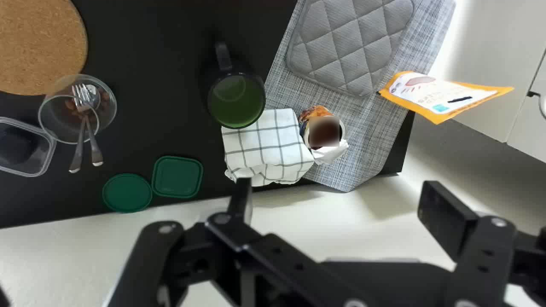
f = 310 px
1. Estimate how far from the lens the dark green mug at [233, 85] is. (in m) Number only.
0.463
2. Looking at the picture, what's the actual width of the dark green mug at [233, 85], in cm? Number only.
10.5
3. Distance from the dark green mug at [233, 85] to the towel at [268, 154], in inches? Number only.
6.6
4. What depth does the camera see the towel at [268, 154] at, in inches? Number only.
23.1
